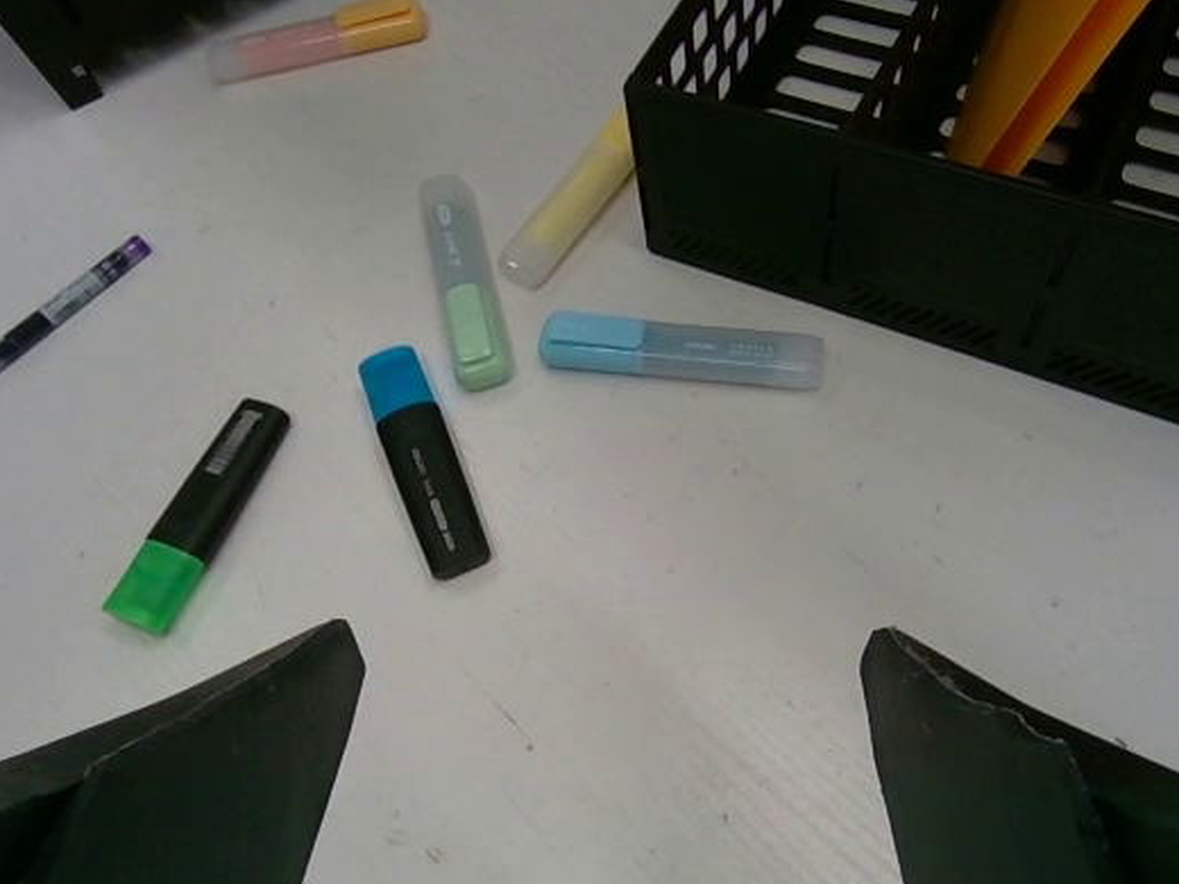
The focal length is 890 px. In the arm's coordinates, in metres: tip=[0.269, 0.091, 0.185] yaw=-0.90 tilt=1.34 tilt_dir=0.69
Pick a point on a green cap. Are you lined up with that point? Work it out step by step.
Green cap: at (155, 588)
Spot straight below the gripper: (670, 819)
Offset right in the image ≈ -0.198 m
Offset up in the image ≈ 0.085 m
Image right, in the arm's axes = (cos(yaw), sin(yaw)) = (cos(-0.90), sin(-0.90)) = (0.622, -0.783)
Image up, in the arm's axes = (-sin(yaw), cos(yaw)) = (0.783, 0.622)
Move = offset right × image right + offset up × image up = -0.198 × (0.622, -0.783) + 0.085 × (0.783, 0.622) = (-0.057, 0.208) m
Target = tip + move = (0.269, 0.091) + (-0.057, 0.208) = (0.212, 0.299) m
Length of the move = √((-0.057)² + 0.208²) = 0.216 m
Lined up (within 0.02 m)? 0.216 ≥ 0.02, so no
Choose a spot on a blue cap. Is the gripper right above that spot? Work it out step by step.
Blue cap: at (397, 381)
Spot straight below the gripper: (670, 819)
Offset right in the image ≈ -0.111 m
Offset up in the image ≈ 0.172 m
Image right, in the arm's axes = (cos(yaw), sin(yaw)) = (cos(-0.90), sin(-0.90)) = (0.622, -0.783)
Image up, in the arm's axes = (-sin(yaw), cos(yaw)) = (0.783, 0.622)
Move = offset right × image right + offset up × image up = -0.111 × (0.622, -0.783) + 0.172 × (0.783, 0.622) = (0.066, 0.194) m
Target = tip + move = (0.269, 0.091) + (0.066, 0.194) = (0.335, 0.285) m
Length of the move = √(0.066² + 0.194²) = 0.205 m
Lined up (within 0.02 m)? 0.205 ≥ 0.02, so no
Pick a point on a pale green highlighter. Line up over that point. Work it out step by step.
Pale green highlighter: at (465, 313)
Spot straight below the gripper: (670, 819)
Offset right in the image ≈ -0.085 m
Offset up in the image ≈ 0.205 m
Image right, in the arm's axes = (cos(yaw), sin(yaw)) = (cos(-0.90), sin(-0.90)) = (0.622, -0.783)
Image up, in the arm's axes = (-sin(yaw), cos(yaw)) = (0.783, 0.622)
Move = offset right × image right + offset up × image up = -0.085 × (0.622, -0.783) + 0.205 × (0.783, 0.622) = (0.108, 0.194) m
Target = tip + move = (0.269, 0.091) + (0.108, 0.194) = (0.377, 0.285) m
Length of the move = √(0.108² + 0.194²) = 0.222 m
Lined up before the move (within 0.02 m)? 0.222 ≥ 0.02, so no
